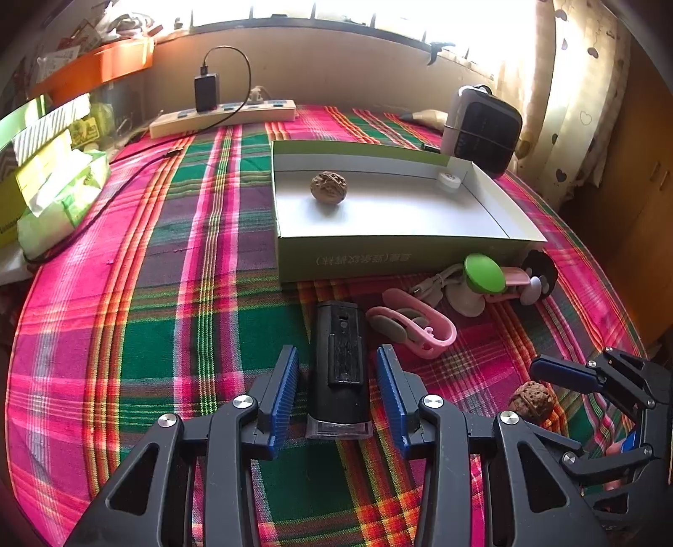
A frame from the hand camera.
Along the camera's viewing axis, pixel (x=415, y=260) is 0.162 m out.
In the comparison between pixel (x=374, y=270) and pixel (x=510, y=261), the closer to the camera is pixel (x=374, y=270).
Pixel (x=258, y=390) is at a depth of 0.086 m.
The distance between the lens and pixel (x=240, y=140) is 0.293 m.
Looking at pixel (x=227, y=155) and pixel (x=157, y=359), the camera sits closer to pixel (x=157, y=359).
